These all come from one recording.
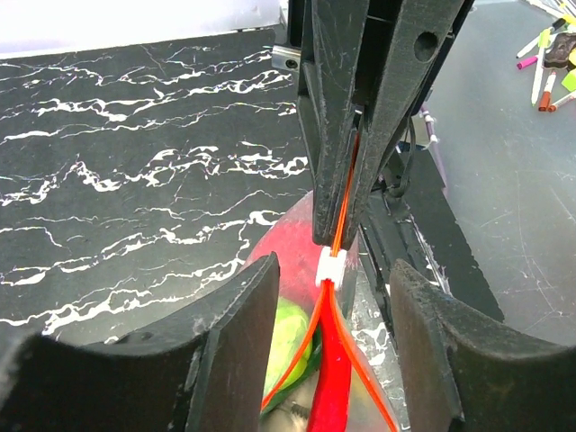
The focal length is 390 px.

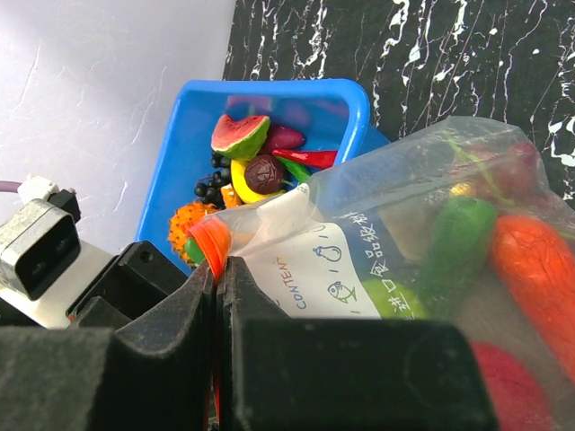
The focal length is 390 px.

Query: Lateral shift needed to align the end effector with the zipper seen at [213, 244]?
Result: left 0.2 cm
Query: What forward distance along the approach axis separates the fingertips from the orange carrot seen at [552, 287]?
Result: 2.9 cm
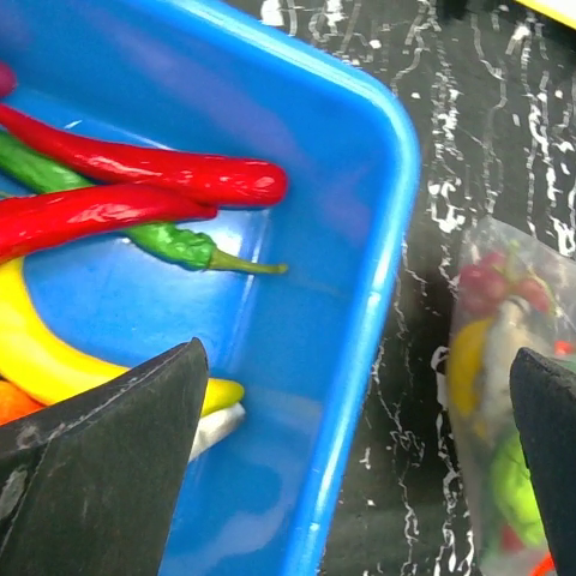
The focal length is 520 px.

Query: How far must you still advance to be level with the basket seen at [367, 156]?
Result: 14.3 cm
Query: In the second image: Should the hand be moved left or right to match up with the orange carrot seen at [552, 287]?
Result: right
